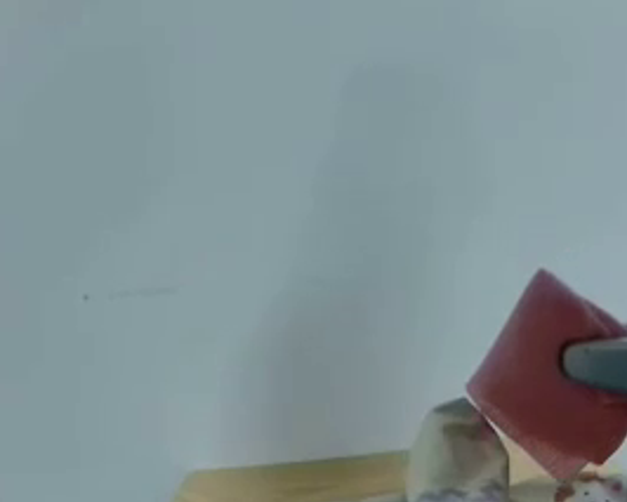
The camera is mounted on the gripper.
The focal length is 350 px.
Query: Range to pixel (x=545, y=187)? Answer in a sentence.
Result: Pixel (x=545, y=187) sits 51.2 centimetres from the camera.
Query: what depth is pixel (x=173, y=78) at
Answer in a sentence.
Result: The camera is separated from pixel (x=173, y=78) by 52.1 centimetres.
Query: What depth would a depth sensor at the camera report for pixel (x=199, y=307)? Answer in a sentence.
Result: The distance from the camera to pixel (x=199, y=307) is 48.6 centimetres.
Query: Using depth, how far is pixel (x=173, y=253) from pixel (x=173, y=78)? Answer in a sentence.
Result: The distance from pixel (x=173, y=253) to pixel (x=173, y=78) is 24.1 centimetres.
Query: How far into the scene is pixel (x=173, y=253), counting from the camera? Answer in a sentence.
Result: Pixel (x=173, y=253) has a depth from the camera of 49.4 centimetres.
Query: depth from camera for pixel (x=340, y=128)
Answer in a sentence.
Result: Along the camera's viewing axis, pixel (x=340, y=128) is 51.6 centimetres out.
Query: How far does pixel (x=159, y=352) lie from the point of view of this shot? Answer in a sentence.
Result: The photo places pixel (x=159, y=352) at a depth of 47.9 centimetres.
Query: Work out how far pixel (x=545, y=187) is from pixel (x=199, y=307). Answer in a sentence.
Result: The actual distance between pixel (x=545, y=187) and pixel (x=199, y=307) is close to 55.0 centimetres.
